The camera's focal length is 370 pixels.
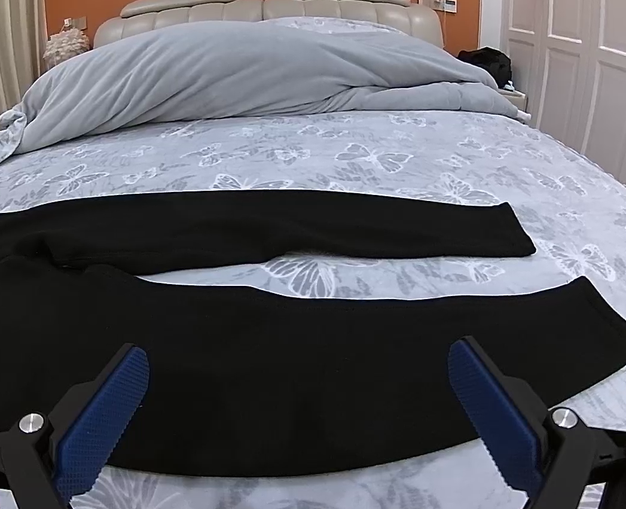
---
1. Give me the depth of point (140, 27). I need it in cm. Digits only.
147.3
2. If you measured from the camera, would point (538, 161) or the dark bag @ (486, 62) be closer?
point (538, 161)
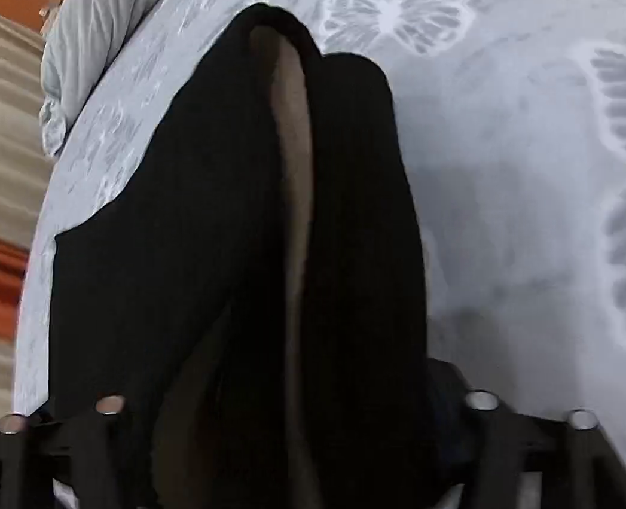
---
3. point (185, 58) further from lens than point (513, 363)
Yes.
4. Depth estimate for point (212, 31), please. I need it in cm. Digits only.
34.5
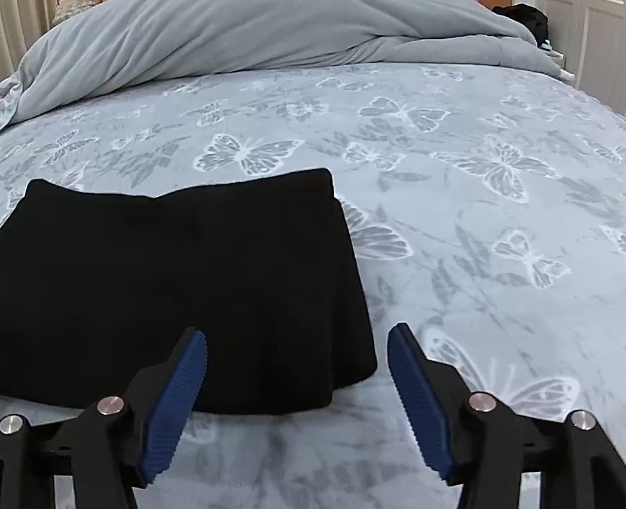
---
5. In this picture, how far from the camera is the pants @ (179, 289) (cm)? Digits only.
21.0
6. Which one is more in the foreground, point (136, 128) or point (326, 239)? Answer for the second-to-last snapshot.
point (326, 239)
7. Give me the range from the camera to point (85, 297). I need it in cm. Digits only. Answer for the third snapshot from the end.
31.7
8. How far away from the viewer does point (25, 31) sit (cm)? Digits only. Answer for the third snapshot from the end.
139.6
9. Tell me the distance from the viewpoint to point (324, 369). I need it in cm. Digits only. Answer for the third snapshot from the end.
27.7
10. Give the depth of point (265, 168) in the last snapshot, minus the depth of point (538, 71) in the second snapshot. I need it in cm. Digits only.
29.8
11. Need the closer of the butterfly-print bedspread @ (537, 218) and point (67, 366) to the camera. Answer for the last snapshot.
point (67, 366)
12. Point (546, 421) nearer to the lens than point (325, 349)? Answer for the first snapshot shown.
Yes.
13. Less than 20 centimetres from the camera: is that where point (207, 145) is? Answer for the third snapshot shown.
No.
